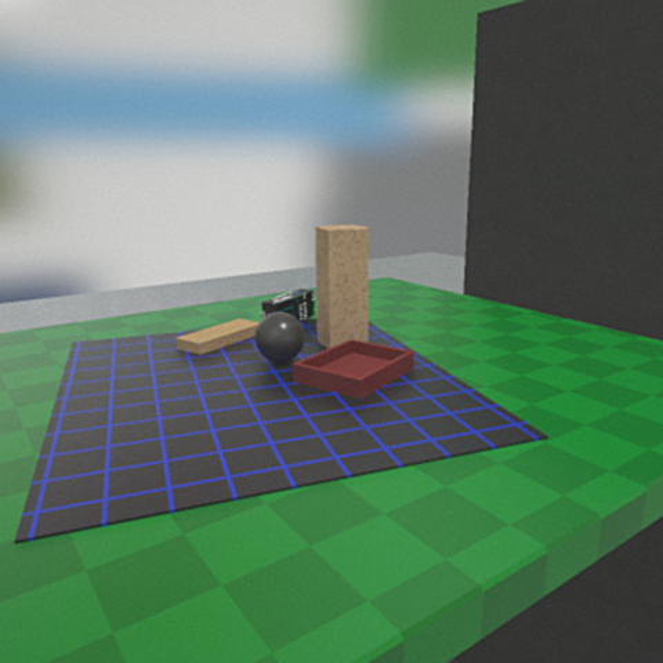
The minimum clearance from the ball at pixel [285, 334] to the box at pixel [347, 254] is 0.029 m.
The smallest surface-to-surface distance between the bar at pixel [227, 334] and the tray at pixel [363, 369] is 0.113 m.
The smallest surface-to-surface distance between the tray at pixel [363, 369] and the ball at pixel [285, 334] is 0.020 m.
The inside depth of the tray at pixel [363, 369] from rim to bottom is 0.011 m.
